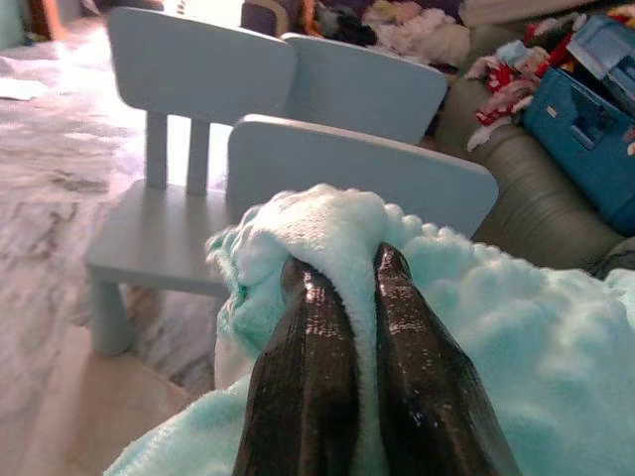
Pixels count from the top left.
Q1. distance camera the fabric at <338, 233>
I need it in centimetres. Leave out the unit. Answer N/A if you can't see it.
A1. 8.7

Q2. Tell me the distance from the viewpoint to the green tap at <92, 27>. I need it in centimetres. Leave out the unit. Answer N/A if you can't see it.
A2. N/A

